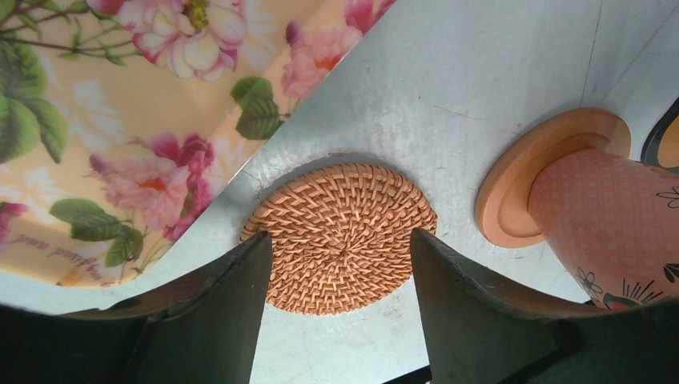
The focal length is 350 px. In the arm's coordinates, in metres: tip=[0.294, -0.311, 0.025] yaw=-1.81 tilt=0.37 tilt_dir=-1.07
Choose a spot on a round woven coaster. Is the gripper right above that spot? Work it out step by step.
Round woven coaster: at (340, 218)
Where the gripper would land: (330, 219)
Offset right in the image ≈ 0.005 m
Offset up in the image ≈ 0.000 m
Image right, in the arm's axes = (cos(yaw), sin(yaw)) = (cos(-1.81), sin(-1.81)) = (-0.237, -0.972)
Image up, in the arm's axes = (-sin(yaw), cos(yaw)) = (0.972, -0.237)
Move = offset right · image right + offset up · image up = 0.005 · (-0.237, -0.972) + 0.000 · (0.972, -0.237) = (-0.001, -0.005) m
Target = tip + move = (0.294, -0.311) + (-0.001, -0.005) = (0.293, -0.316) m
Distance to move = √((-0.001)² + (-0.005)²) = 0.005 m
Lined up (within 0.02 m)? 0.005 < 0.02, so yes
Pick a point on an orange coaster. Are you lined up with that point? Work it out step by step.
Orange coaster: at (585, 128)
Where the gripper would land: (330, 219)
Offset right in the image ≈ 0.130 m
Offset up in the image ≈ 0.030 m
Image right, in the arm's axes = (cos(yaw), sin(yaw)) = (cos(-1.81), sin(-1.81)) = (-0.237, -0.972)
Image up, in the arm's axes = (-sin(yaw), cos(yaw)) = (0.972, -0.237)
Move = offset right · image right + offset up · image up = 0.130 · (-0.237, -0.972) + 0.030 · (0.972, -0.237) = (-0.002, -0.133) m
Target = tip + move = (0.294, -0.311) + (-0.002, -0.133) = (0.292, -0.444) m
Distance to move = √((-0.002)² + (-0.133)²) = 0.133 m
Lined up (within 0.02 m)? 0.133 ≥ 0.02, so no
